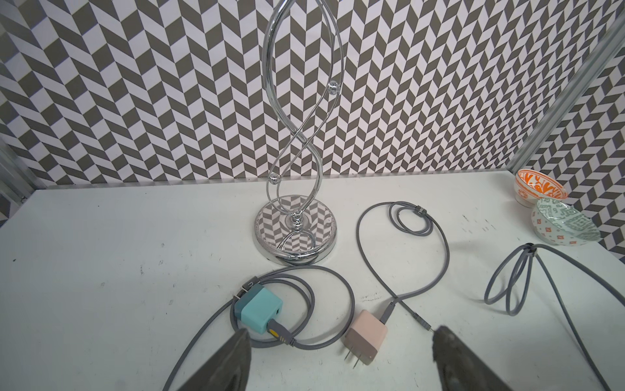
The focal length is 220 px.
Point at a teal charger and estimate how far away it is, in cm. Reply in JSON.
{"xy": [259, 304], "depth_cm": 28.5}
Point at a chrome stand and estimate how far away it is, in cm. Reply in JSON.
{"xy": [294, 223], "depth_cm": 38.9}
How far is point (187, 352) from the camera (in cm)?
25.9
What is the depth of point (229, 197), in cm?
41.9
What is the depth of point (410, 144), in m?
0.549
